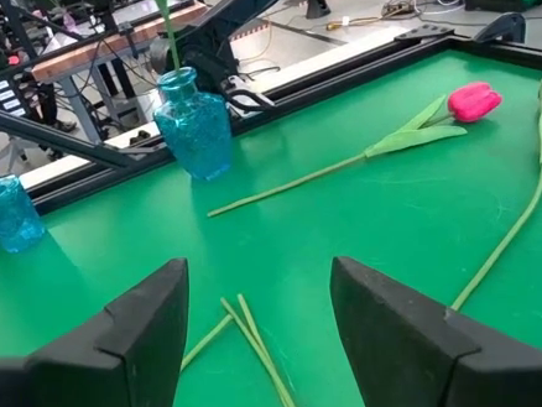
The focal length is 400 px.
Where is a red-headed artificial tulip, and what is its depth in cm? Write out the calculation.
Pixel: (474, 99)
Opposite edges: (454, 115), (490, 87)
Size in pixels = √((490 - 454)² + (115 - 87)²) = 46 px
Real size ≈ 4.5 cm
Depth = focal length · real size / size in pixels = 400 · 4.5 / 46 = 39.1 cm
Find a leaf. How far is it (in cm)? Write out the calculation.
Pixel: (402, 139)
Opposite edges: (366, 148), (458, 126)
Size in pixels = √((458 - 366)² + (148 - 126)²) = 95 px
Real size ≈ 9.4 cm
Depth = focal length · real size / size in pixels = 400 · 9.4 / 95 = 39.6 cm
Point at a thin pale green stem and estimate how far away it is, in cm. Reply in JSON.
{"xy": [472, 286], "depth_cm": 27.2}
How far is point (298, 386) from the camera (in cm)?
25.7
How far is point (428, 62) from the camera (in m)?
0.58
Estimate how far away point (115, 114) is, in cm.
293.8
